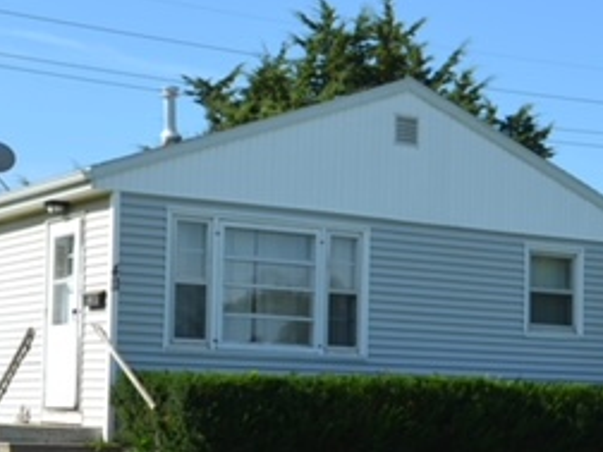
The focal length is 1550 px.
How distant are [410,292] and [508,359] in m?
1.81

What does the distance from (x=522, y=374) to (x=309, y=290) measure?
340 centimetres

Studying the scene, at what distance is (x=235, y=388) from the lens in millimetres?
14503

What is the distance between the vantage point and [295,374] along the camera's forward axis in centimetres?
1655

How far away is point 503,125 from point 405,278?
21.2 meters

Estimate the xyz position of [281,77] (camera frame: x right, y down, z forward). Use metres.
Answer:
(-0.51, -3.61, 38.19)

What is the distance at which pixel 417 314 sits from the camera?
18.5 metres

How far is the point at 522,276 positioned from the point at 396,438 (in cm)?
468

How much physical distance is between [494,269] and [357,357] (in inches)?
95.7

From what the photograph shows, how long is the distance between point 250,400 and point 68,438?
2022mm

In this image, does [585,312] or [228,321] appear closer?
[228,321]

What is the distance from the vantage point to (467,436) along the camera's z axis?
52.8ft

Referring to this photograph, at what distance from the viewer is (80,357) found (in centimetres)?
1634

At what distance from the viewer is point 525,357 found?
19.5 m

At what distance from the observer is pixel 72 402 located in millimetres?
16301

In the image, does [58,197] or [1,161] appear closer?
[58,197]

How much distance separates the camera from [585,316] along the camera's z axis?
20.0 m

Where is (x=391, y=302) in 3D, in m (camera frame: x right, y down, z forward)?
(1.05, 0.90, 18.27)

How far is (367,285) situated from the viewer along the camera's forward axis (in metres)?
18.1

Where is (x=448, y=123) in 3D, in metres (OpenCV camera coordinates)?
(1.77, -1.24, 19.04)

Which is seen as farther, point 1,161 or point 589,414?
point 1,161
